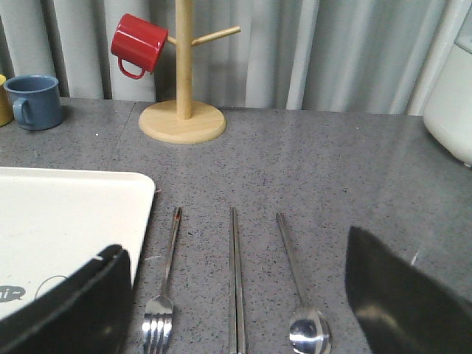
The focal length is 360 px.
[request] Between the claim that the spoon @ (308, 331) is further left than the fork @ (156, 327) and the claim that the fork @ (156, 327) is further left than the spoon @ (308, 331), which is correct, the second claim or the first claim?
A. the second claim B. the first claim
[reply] A.
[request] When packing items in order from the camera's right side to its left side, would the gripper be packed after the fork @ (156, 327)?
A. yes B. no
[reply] B.
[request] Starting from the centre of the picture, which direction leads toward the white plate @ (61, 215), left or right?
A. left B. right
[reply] A.
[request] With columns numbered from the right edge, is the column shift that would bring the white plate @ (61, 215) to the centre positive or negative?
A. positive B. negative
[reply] B.
